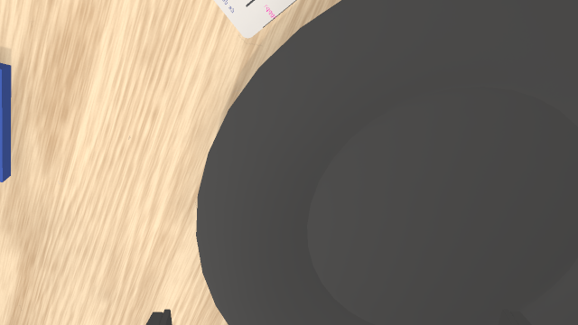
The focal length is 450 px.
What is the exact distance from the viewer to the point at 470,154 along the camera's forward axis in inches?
8.70

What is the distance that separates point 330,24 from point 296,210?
0.10 meters

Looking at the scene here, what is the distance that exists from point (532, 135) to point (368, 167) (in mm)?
81

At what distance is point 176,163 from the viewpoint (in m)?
0.22

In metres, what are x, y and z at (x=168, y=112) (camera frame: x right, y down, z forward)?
(-0.057, -0.024, 0.212)

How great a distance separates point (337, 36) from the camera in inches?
7.30

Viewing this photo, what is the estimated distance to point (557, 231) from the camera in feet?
0.79

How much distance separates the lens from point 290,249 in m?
0.24

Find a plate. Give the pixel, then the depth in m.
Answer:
(401,170), 0.224 m

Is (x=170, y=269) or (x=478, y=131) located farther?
(x=170, y=269)

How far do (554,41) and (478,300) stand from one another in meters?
0.15

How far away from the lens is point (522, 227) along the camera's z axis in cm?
24.0

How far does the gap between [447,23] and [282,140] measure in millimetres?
87

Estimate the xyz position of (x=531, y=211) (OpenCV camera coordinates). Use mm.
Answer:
(128, 26, 236)

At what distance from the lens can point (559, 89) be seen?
205 mm

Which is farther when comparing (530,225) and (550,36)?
(530,225)

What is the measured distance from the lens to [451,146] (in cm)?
21.9

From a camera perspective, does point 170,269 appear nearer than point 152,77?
No
